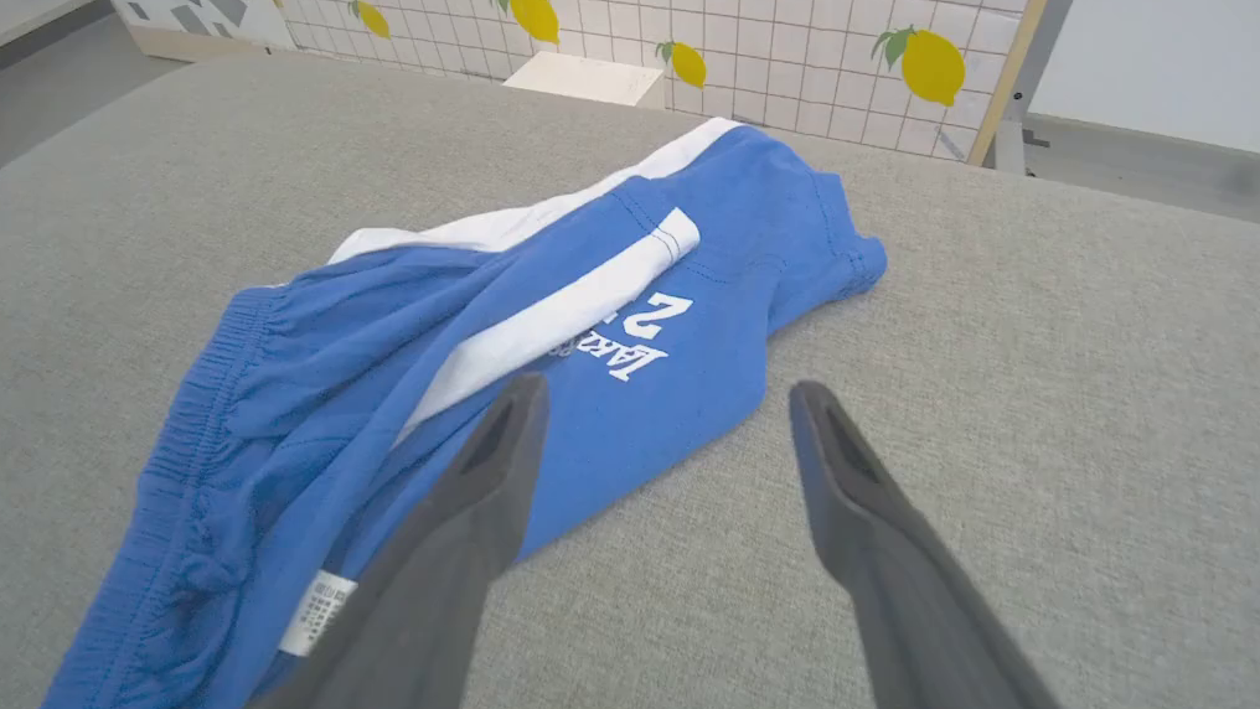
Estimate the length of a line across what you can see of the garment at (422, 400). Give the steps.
True size ≈ 33.8 cm
Opposite edges: (88, 614), (799, 160)
Size in the image = √((799 − 88)² + (614 − 160)²) = 844 px
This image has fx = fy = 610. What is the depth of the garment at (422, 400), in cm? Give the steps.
Distance = focal length × true size / size in the image = 610 × 33.8 / 844 = 24.4 cm
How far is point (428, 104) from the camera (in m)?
0.444
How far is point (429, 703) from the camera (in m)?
0.064
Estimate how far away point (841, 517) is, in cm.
8.2
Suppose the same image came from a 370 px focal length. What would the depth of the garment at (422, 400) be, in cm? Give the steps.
Distance = focal length × true size / size in the image = 370 × 33.8 / 844 = 14.8 cm
